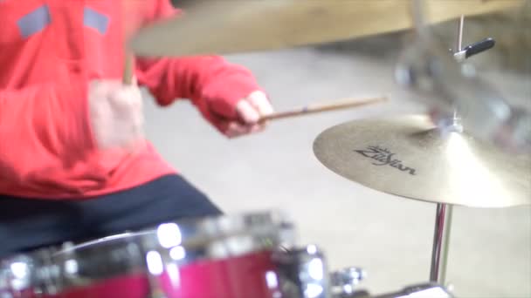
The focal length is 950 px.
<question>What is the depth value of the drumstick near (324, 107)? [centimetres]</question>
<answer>186.8 centimetres</answer>
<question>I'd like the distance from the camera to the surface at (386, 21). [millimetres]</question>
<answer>1593 millimetres</answer>
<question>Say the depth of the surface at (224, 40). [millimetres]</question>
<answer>1539 millimetres</answer>
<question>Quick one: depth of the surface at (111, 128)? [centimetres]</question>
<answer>179.5 centimetres</answer>
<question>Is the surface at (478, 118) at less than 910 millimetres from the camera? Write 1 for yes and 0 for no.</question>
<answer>0</answer>
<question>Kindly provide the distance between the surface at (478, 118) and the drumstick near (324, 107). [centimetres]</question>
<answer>51.8 centimetres</answer>
